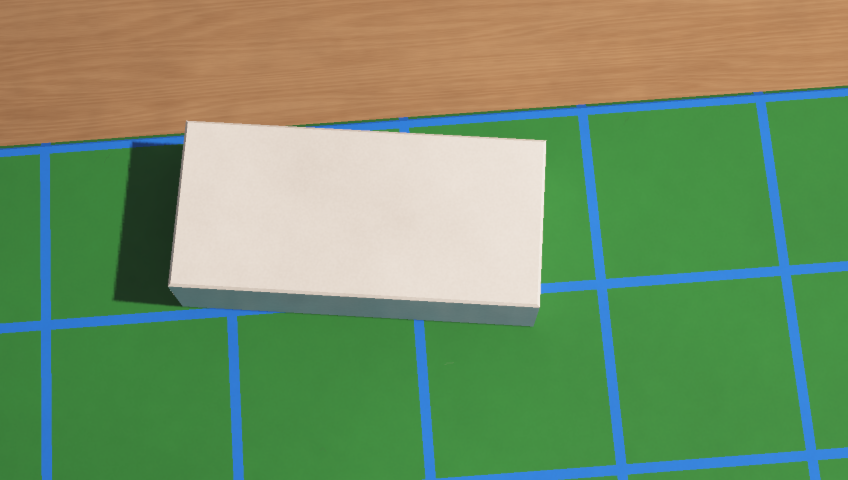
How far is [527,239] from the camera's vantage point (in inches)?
16.62

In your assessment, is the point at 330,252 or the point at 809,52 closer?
the point at 330,252

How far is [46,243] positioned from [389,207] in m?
0.111

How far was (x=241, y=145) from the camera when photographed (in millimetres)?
430

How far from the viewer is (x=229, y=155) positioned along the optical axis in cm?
42.9

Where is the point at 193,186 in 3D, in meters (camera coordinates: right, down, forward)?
(-0.068, -0.016, 0.427)

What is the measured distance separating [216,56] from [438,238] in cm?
98.6

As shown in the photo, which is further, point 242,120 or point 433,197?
point 242,120

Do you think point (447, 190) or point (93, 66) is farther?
point (93, 66)

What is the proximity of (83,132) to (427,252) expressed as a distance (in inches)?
38.95

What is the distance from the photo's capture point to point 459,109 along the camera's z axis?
4.451 ft

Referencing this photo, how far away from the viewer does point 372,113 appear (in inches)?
53.38

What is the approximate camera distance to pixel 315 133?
16.97 inches

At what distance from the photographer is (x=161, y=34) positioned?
1378 mm

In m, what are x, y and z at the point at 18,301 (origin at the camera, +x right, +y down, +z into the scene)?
(-0.125, 0.019, 0.447)

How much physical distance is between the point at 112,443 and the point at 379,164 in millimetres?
116

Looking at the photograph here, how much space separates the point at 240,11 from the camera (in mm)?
1384
